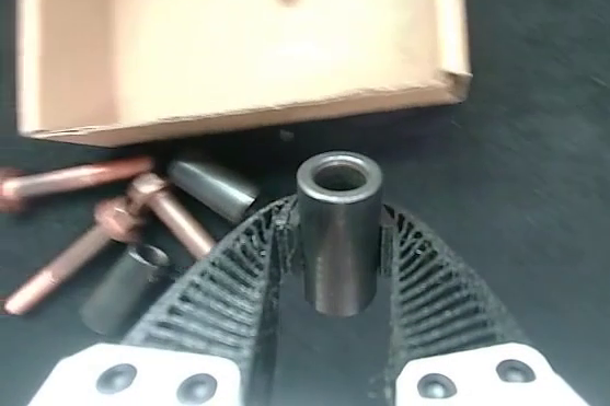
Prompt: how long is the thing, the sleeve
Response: 42 mm.

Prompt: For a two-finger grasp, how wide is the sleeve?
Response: Something like 19 mm.

